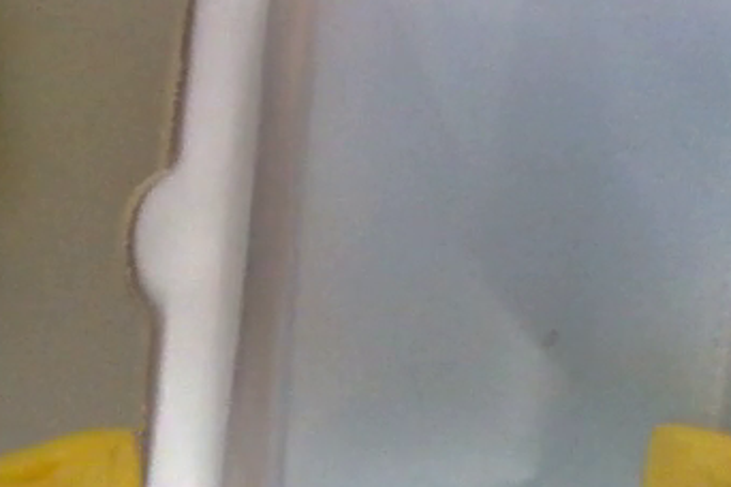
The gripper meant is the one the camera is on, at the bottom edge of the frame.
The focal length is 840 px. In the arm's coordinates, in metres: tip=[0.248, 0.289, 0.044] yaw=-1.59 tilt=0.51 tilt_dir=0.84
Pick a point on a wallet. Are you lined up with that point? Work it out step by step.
Wallet: pixel (390, 210)
Spot straight below the gripper: (430, 418)
Error right in the picture ≈ -0.006 m
Error up in the picture ≈ 0.027 m
Picture right, in the arm's axes = (cos(yaw), sin(yaw)) = (cos(-1.59), sin(-1.59)) = (-0.019, -1.000)
Picture up, in the arm's axes = (-sin(yaw), cos(yaw)) = (1.000, -0.019)
Move = error right × picture right + error up × picture up = -0.006 × (-0.019, -1.000) + 0.027 × (1.000, -0.019) = (0.027, 0.005) m
New position = tip + move = (0.248, 0.289) + (0.027, 0.005) = (0.275, 0.294) m
Length of the move = √(0.027² + 0.005²) = 0.027 m
Lined up (within 0.02 m)? 0.027 ≥ 0.02, so no
